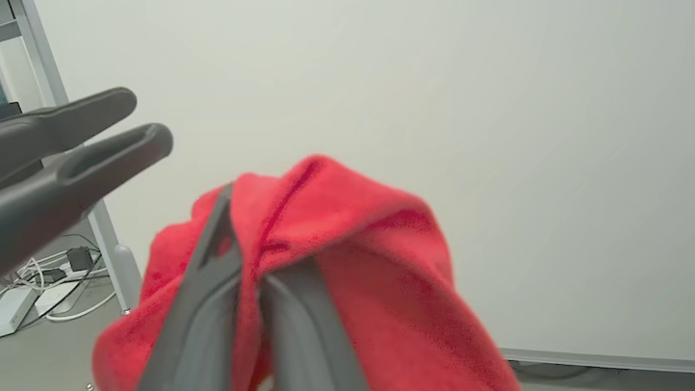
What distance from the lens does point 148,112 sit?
70.0 centimetres

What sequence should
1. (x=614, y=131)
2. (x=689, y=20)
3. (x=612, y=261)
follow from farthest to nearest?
(x=612, y=261)
(x=614, y=131)
(x=689, y=20)

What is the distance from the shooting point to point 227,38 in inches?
24.51

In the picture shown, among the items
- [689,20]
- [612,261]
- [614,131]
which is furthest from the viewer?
[612,261]

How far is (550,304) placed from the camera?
2.265 ft

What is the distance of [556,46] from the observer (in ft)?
1.800

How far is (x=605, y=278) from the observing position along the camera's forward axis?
0.657 metres

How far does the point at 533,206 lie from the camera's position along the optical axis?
63.5 cm

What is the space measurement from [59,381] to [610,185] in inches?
39.76

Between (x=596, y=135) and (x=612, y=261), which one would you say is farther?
(x=612, y=261)

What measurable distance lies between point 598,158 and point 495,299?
0.765 feet

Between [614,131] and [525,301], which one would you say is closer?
[614,131]

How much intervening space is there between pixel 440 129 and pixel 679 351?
42.0 centimetres

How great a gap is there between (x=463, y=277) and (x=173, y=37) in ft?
1.756

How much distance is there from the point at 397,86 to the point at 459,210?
185 millimetres

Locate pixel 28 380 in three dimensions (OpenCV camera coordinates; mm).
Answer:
(-665, 395, 891)

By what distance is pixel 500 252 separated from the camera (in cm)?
67.3

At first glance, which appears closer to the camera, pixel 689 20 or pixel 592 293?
pixel 689 20

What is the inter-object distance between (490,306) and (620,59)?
0.356 meters

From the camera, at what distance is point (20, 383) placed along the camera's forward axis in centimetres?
88.8

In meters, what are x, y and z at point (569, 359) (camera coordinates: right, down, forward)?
(0.302, 0.227, 0.722)

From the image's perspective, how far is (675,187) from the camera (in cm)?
59.0

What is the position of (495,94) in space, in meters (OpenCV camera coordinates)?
(0.169, -0.119, 0.585)
